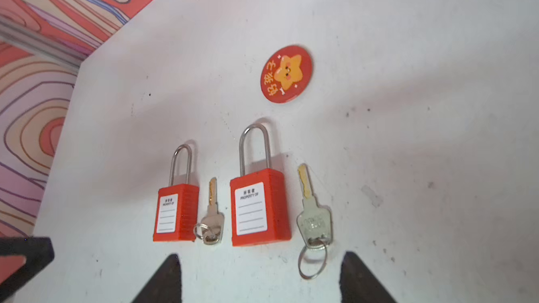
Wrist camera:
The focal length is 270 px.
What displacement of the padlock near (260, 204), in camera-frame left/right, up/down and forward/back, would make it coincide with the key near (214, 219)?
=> left: 1.5 in / down: 1.0 in / forward: 1.7 in
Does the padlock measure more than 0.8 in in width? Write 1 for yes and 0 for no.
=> 1
